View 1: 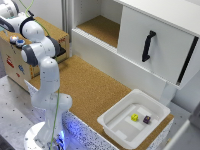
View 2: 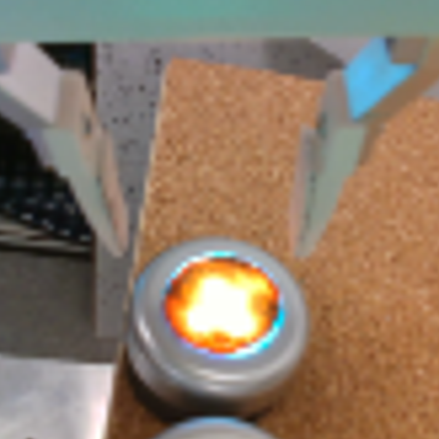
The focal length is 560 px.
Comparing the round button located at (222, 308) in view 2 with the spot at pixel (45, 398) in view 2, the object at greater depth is the spot at pixel (45, 398) in view 2.
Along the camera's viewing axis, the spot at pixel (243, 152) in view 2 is 32 centimeters out.
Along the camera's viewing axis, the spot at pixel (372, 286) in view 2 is 27 centimeters out.
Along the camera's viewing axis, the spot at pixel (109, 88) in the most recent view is 104 centimeters out.
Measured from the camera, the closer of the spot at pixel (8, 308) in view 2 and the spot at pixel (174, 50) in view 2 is the spot at pixel (174, 50) in view 2.
